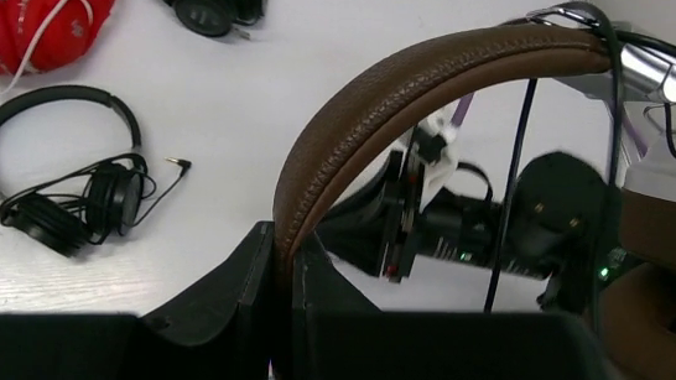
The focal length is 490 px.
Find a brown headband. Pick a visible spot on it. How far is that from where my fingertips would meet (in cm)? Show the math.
Where the fingertips would meet: at (284, 235), depth ≈ 14.9 cm
Brown headband: at (421, 78), depth ≈ 11.2 cm
Ahead = object depth − fingertip depth = 11.2 − 14.9 = -3.7 cm
Right of the fingertips ≈ 3.3 cm
Down from the fingertips ≈ -4.0 cm
Straight-line distance = √(ahead² + right² + down²) = √((-3.7)² + 3.3² + (-4.0)²) = 6.4 cm
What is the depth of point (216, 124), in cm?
53.5
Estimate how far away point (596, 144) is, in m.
0.705
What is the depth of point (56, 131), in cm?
48.1
